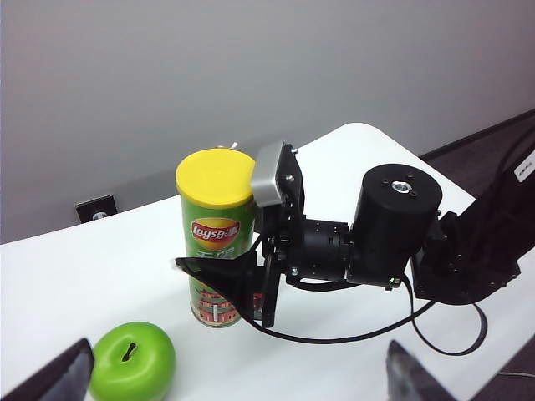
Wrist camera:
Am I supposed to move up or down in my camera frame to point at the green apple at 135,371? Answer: down
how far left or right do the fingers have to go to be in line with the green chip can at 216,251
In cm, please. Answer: 4 left
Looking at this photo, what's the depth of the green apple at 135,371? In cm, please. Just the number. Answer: 33
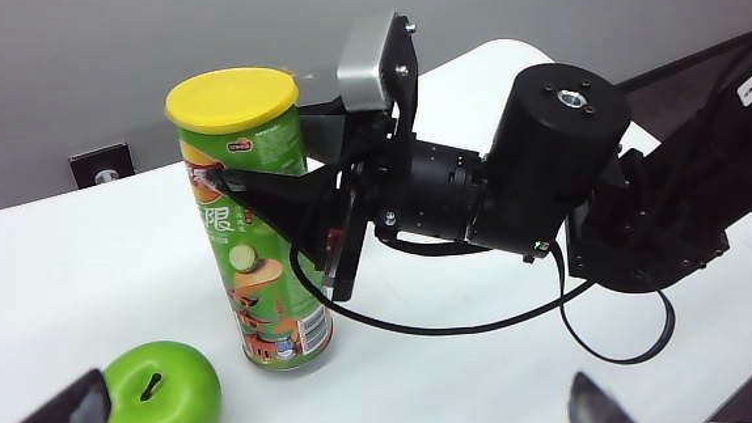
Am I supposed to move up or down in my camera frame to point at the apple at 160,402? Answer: down
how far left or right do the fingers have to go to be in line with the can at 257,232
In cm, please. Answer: 7 left
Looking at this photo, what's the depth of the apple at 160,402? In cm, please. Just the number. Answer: 35
